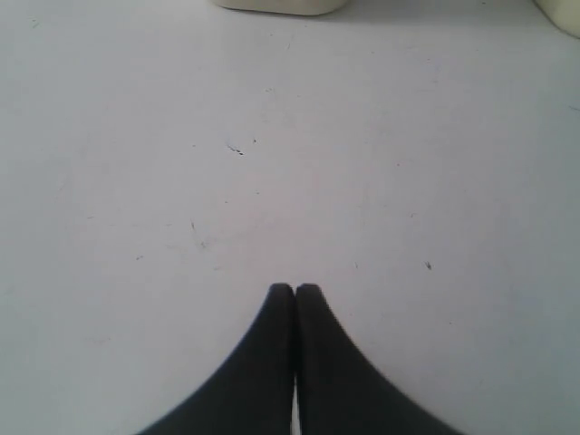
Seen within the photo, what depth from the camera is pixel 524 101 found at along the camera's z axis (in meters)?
0.362

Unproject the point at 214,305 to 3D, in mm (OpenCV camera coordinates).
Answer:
(-39, 57, 234)

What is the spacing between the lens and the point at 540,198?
11.50 inches

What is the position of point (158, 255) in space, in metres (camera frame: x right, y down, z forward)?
(-0.074, 0.033, 0.255)

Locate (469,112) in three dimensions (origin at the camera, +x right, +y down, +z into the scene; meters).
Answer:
(0.142, -0.066, 0.351)

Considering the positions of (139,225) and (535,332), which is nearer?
(535,332)

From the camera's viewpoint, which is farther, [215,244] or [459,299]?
[215,244]

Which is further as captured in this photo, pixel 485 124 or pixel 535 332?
pixel 485 124

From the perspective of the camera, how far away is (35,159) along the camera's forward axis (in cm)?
30.5

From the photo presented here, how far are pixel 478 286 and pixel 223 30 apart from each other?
0.325 metres

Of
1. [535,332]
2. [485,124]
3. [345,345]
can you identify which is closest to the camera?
[345,345]

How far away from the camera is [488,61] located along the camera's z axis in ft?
1.317

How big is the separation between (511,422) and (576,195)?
0.543 feet

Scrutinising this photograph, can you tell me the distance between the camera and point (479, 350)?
0.728 ft

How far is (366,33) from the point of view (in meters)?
0.429

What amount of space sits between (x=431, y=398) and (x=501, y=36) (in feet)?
1.177

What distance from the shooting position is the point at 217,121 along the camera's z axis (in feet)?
1.106

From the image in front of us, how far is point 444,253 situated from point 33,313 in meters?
0.224

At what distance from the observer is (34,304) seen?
0.233 meters

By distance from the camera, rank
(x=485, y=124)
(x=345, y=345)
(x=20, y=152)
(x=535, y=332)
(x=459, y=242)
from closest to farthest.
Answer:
1. (x=345, y=345)
2. (x=535, y=332)
3. (x=459, y=242)
4. (x=20, y=152)
5. (x=485, y=124)

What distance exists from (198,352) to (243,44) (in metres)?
0.291

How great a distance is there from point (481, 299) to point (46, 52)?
0.396 metres

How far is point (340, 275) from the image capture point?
0.248 metres
